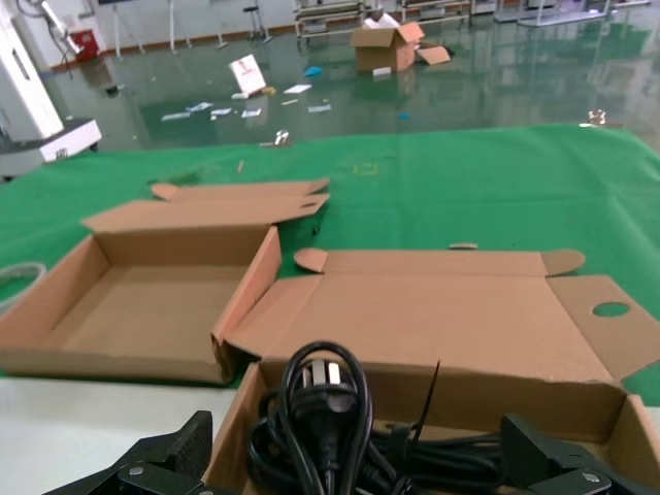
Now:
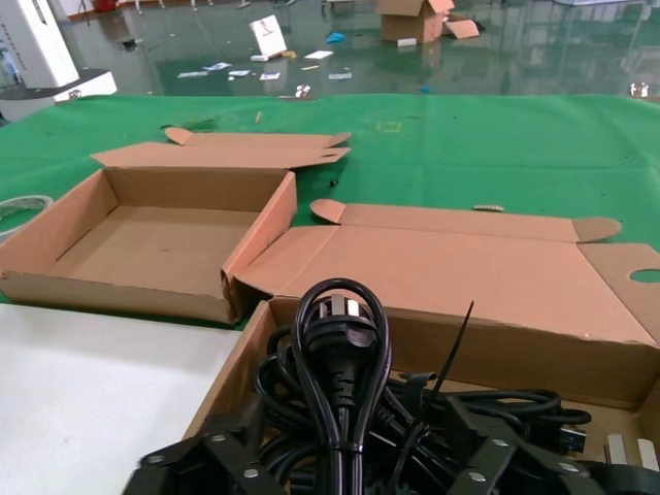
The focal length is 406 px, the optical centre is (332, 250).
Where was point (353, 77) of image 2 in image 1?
[332, 109]
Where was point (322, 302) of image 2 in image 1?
[305, 367]
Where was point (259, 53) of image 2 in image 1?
[239, 91]
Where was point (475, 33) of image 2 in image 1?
[447, 58]
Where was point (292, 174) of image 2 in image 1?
[274, 229]
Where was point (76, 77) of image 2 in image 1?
[61, 128]
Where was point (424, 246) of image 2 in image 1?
[403, 292]
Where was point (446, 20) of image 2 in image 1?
[417, 47]
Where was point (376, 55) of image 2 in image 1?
[353, 84]
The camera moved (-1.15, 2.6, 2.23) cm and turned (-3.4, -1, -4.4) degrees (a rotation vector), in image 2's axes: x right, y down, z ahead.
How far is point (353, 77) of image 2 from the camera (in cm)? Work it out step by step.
Match in image 1: (332, 109)
Lens distortion: small
Corrected for the turn = (332, 109) rotated by (3.4, 1, 4.4) degrees = (351, 82)
Parallax in y = 82 - 77 = 5 px, too small to triangulate
Depth by eye ≈ 346.1 cm
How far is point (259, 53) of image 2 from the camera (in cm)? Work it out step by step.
Match in image 1: (239, 91)
Lens distortion: small
Corrected for the turn = (239, 91) rotated by (3.4, 1, 4.4) degrees = (258, 57)
Parallax in y = 57 - 53 = 4 px, too small to triangulate
Depth by eye ≈ 423.8 cm
